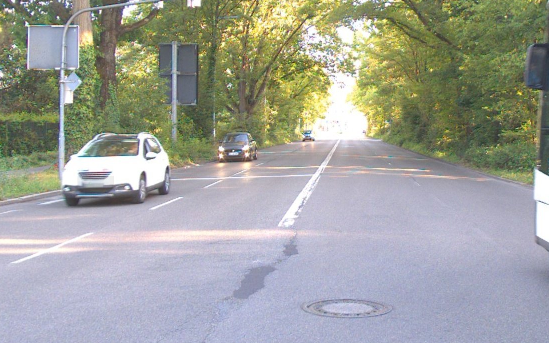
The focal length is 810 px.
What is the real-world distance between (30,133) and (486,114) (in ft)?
75.1

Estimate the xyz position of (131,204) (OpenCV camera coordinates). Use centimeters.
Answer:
(-314, 69, 1835)

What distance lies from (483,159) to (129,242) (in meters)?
23.1

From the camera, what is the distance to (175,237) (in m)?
11.9

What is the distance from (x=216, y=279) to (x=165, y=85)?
29913mm

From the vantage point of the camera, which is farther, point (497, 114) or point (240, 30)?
point (240, 30)

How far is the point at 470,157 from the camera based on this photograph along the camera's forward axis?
35522mm

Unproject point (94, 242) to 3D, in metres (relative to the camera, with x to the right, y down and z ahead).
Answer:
(-2.50, 0.94, 11.69)

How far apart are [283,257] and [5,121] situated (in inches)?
1292

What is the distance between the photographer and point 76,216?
52.1ft

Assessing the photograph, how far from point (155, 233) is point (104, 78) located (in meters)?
20.4

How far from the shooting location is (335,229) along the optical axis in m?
12.3

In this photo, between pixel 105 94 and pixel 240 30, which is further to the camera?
pixel 240 30

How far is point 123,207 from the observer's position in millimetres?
17601

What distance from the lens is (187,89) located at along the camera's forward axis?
4227 centimetres

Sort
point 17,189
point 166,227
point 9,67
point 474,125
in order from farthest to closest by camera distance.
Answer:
1. point 9,67
2. point 474,125
3. point 17,189
4. point 166,227

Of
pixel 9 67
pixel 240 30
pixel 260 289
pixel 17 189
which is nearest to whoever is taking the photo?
pixel 260 289

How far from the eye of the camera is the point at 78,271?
9.11 metres

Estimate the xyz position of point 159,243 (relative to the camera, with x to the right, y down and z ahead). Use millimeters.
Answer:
(-1546, 933, 11258)

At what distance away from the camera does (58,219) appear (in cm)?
1531

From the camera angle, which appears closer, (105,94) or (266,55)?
(105,94)

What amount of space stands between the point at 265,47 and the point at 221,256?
60155mm

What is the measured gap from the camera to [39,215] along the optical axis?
1654 cm
